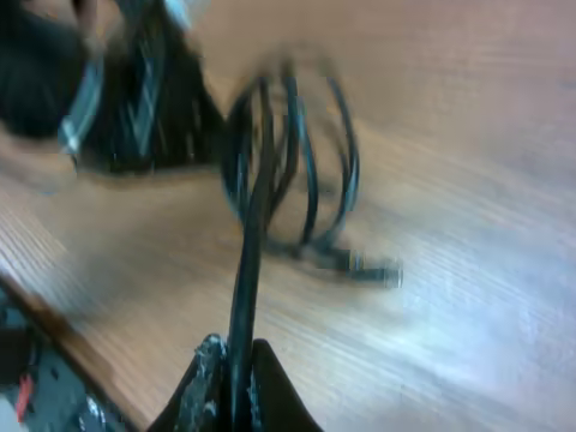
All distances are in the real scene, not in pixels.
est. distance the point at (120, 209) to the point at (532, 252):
41.4 cm
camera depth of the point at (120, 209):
45.3 cm
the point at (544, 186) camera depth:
33.3 cm
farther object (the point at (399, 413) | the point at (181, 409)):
the point at (399, 413)
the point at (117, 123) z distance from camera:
18.8 cm
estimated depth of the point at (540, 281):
31.1 cm
